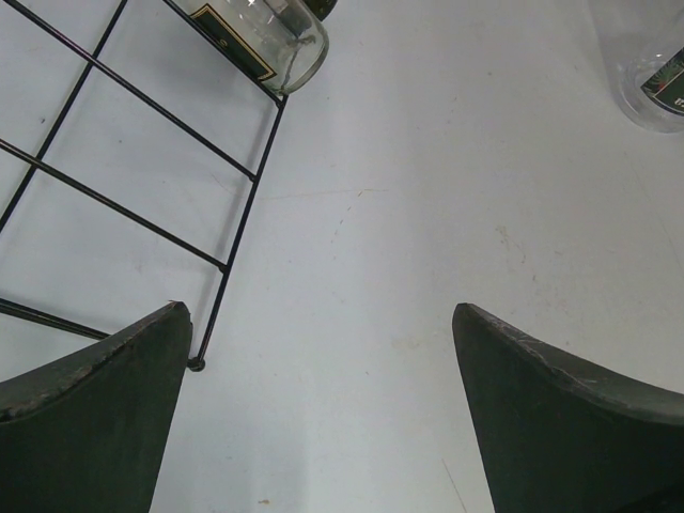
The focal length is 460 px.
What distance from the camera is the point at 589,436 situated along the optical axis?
7.4cm

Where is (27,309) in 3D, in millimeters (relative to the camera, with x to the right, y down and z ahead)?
(-252, 42, 355)

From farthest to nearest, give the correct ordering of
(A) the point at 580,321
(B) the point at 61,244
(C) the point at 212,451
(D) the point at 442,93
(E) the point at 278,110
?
(D) the point at 442,93
(E) the point at 278,110
(A) the point at 580,321
(B) the point at 61,244
(C) the point at 212,451

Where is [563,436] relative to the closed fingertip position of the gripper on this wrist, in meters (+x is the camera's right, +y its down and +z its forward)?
(0.047, 0.014, -0.067)

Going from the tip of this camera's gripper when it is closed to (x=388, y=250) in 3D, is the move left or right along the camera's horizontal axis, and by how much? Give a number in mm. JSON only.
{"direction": "right", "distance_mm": 49}

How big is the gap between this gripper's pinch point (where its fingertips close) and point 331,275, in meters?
0.251

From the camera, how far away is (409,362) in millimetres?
381

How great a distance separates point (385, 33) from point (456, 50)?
8.1 cm

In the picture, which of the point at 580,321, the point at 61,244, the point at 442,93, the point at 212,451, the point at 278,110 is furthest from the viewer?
the point at 442,93

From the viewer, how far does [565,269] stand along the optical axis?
0.430 meters

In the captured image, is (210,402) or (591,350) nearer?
(210,402)

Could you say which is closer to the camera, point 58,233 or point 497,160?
point 58,233

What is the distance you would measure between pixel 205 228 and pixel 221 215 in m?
0.018

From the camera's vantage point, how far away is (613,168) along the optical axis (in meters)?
0.478

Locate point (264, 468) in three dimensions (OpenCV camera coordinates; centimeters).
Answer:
(-5.8, 15.8, 34.0)

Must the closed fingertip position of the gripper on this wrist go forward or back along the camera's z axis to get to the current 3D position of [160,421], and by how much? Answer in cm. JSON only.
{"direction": "back", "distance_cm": 2.8}

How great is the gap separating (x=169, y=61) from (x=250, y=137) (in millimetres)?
123

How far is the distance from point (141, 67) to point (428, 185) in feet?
1.014

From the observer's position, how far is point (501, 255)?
16.79 inches

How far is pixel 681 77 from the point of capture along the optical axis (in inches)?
17.35

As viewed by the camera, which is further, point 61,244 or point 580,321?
point 580,321

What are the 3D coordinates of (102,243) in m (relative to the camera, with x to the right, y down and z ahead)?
(-0.206, -0.011, 0.385)

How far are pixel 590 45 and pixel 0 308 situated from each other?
65.5cm

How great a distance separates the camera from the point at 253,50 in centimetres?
38.3

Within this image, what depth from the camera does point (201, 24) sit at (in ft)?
1.196

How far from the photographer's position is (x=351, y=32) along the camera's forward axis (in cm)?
50.3

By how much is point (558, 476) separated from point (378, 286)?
1.045 ft
